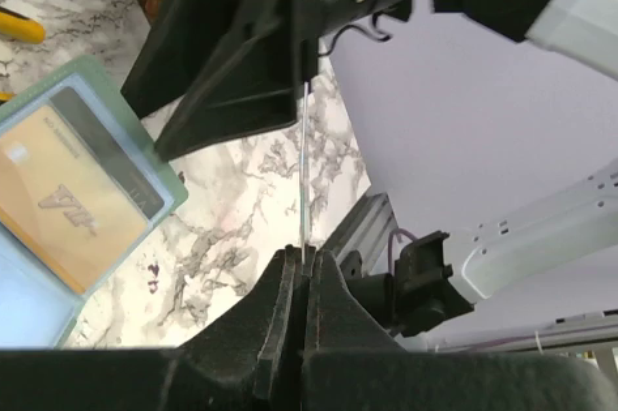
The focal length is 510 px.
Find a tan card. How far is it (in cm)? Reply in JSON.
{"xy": [35, 176], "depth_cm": 24.7}
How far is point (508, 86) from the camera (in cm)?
75.0
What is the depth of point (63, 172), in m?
0.26
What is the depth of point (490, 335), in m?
0.86
